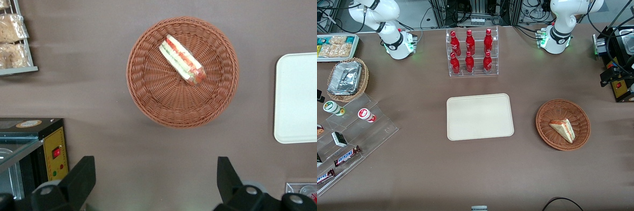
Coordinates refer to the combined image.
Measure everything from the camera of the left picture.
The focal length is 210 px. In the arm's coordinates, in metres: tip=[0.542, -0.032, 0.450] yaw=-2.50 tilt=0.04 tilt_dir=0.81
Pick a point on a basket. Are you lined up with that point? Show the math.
Basket: at (151, 98)
Spot straight below the gripper: (174, 84)
Error right in the picture ≈ -0.067 m
Error up in the picture ≈ -0.038 m
Picture right, in the arm's axes = (cos(yaw), sin(yaw)) = (cos(-2.50), sin(-2.50)) = (-0.801, -0.598)
Picture up, in the arm's axes = (-sin(yaw), cos(yaw)) = (0.598, -0.801)
Move = error right × picture right + error up × picture up = -0.067 × (-0.801, -0.598) + (-0.038) × (0.598, -0.801) = (0.031, 0.071) m
Target = tip + move = (0.542, -0.032) + (0.031, 0.071) = (0.573, 0.039) m
Length of the move = √(0.031² + 0.071²) = 0.077 m
Lined up (within 0.02 m)? 0.077 ≥ 0.02, so no
